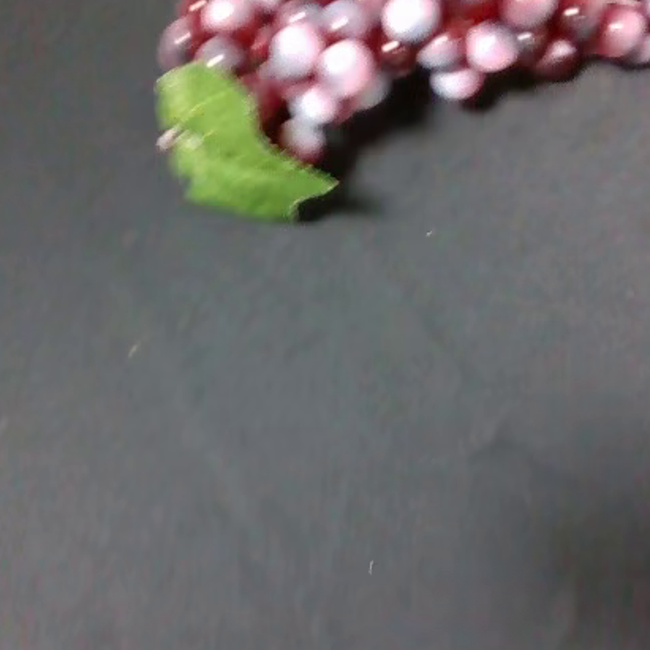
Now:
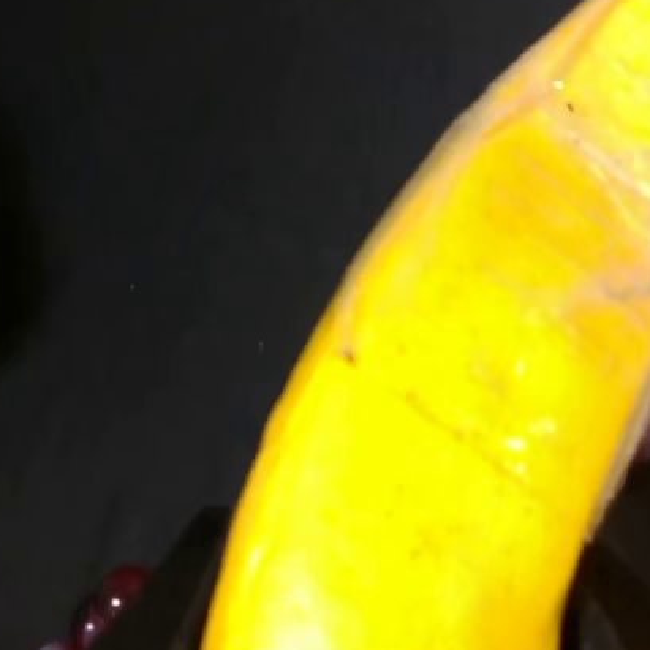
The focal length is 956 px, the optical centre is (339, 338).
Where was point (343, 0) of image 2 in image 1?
out of view
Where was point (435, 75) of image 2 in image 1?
out of view
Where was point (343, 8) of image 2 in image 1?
out of view
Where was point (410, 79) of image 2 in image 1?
out of view
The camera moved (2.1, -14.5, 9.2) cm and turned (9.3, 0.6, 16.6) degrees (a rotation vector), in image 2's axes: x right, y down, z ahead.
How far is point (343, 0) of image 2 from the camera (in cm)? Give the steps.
In image 1: out of view, so can't triangulate
Depth ≈ 36.2 cm
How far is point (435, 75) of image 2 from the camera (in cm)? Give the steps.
In image 1: out of view, so can't triangulate
Depth ≈ 34.6 cm
